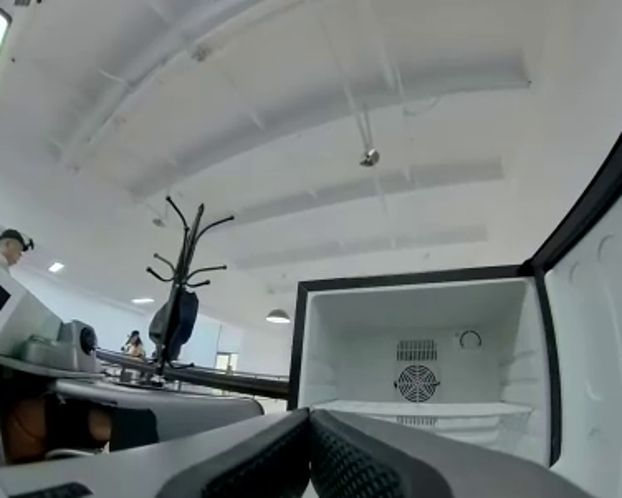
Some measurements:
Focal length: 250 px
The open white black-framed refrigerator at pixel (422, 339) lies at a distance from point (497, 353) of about 0.7 feet.
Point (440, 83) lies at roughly 8.9 feet from the camera.
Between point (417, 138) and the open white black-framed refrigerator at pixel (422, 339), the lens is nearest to the open white black-framed refrigerator at pixel (422, 339).
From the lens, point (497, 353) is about 1.8 feet away.
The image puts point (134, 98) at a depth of 9.5 feet.
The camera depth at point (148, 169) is 12.7 feet.
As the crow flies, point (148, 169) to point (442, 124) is 15.4 feet.
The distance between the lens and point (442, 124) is 10.3 feet.
